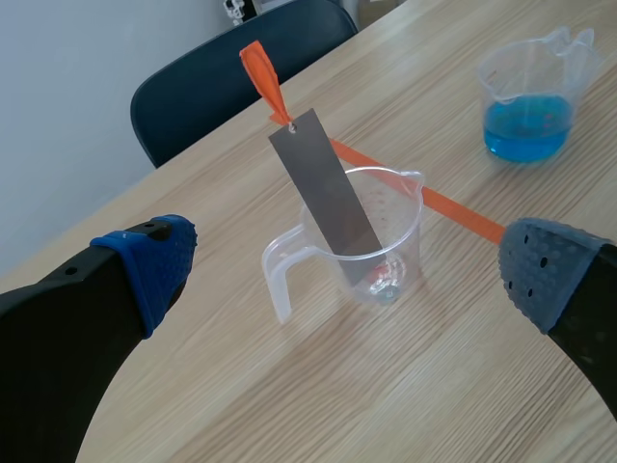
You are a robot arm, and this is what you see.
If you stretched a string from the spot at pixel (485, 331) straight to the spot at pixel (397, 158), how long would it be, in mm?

About 224 mm, straight-line.

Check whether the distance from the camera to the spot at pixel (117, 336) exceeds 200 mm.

No.

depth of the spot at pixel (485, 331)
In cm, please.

28.3 cm from the camera.

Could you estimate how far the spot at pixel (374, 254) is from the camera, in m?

Roughly 0.250 m.

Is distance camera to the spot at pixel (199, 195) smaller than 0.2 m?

No.

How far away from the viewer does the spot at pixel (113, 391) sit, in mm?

Estimated at 347 mm.

